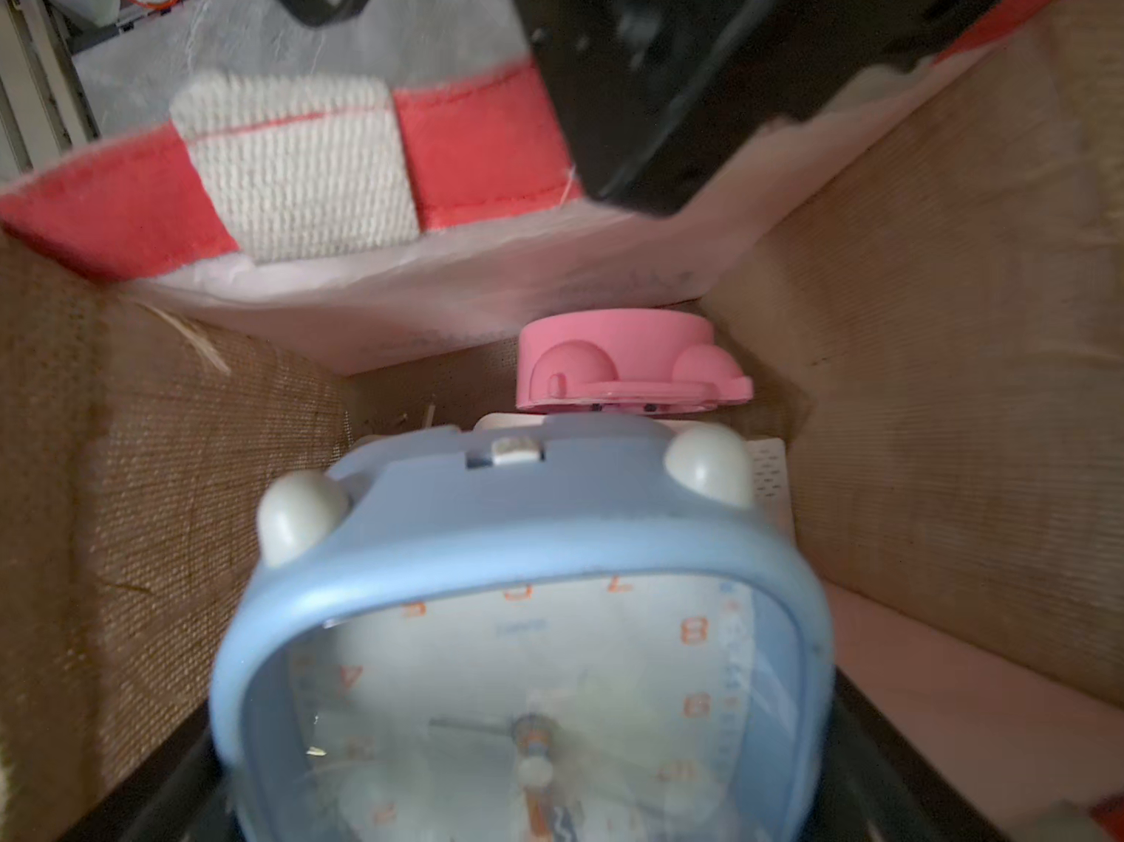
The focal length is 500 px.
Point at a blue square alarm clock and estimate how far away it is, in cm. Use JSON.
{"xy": [528, 646], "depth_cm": 7.6}
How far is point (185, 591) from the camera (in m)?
0.148
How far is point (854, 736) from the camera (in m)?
0.068
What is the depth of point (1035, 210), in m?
0.131
